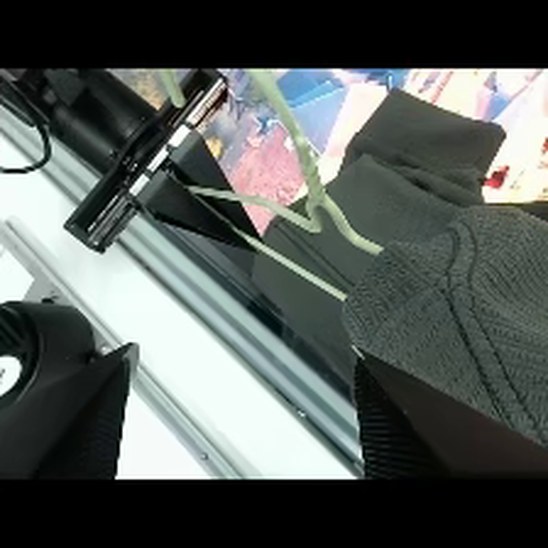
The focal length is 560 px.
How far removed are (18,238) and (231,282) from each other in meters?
0.341

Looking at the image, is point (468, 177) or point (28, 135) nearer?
point (468, 177)

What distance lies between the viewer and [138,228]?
642 mm

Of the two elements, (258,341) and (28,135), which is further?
(28,135)

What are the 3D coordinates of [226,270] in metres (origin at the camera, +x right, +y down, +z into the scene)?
(-0.012, -0.034, 0.571)

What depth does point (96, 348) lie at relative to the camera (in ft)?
2.110

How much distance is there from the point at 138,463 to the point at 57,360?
5.52 inches

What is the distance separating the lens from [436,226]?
383 mm

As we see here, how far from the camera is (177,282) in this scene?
23.81 inches

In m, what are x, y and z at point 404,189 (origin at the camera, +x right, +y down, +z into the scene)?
(0.122, -0.084, 0.410)

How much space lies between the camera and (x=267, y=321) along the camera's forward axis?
0.540 metres

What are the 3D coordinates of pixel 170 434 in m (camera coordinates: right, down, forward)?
(-0.071, 0.136, 0.582)

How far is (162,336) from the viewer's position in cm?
60.4

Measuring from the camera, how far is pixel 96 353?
643 mm

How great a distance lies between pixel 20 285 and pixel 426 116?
53.0 centimetres

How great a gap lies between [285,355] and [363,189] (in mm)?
175

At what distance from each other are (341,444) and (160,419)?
19.8cm

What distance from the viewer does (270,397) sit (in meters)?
0.530

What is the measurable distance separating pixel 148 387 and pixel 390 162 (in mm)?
334

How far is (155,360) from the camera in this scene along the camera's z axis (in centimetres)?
60.6

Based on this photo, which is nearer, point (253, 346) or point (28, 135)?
point (253, 346)
